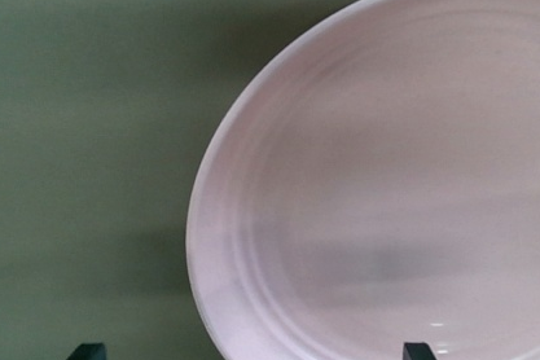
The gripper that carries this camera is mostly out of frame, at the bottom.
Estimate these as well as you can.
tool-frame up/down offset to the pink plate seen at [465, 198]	Up: 0.047 m.
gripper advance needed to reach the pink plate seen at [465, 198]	0.031 m.
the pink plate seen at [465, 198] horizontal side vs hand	Right.
